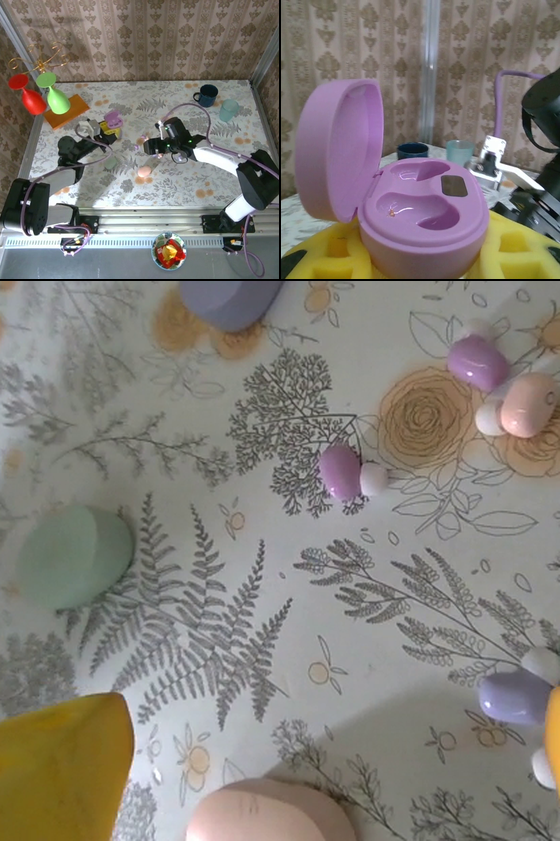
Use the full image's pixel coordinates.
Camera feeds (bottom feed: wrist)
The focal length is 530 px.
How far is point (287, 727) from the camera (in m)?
0.201
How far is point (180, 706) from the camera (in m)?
0.226
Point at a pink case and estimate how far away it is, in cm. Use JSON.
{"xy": [268, 815], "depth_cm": 17.0}
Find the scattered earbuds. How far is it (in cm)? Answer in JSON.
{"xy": [340, 471], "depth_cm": 19.6}
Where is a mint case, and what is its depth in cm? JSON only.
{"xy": [74, 559], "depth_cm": 23.5}
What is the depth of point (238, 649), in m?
0.217
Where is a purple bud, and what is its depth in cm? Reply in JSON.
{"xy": [478, 362], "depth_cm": 17.8}
